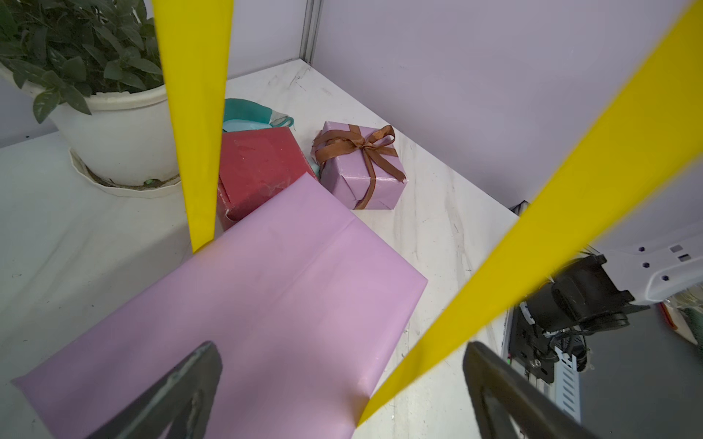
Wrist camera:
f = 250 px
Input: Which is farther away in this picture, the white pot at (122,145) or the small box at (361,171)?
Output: The small box.
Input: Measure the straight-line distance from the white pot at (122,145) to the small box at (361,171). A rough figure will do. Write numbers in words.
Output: Thirty-one centimetres.
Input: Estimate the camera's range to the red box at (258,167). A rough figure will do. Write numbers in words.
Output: Thirty-four centimetres.
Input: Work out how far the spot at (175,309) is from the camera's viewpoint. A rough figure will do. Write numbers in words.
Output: Seventeen centimetres.
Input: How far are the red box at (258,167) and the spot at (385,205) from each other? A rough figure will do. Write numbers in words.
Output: Twenty-three centimetres.
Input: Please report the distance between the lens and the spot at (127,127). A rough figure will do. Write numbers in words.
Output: Twenty-seven centimetres.
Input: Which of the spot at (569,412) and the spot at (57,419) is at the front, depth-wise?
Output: The spot at (57,419).
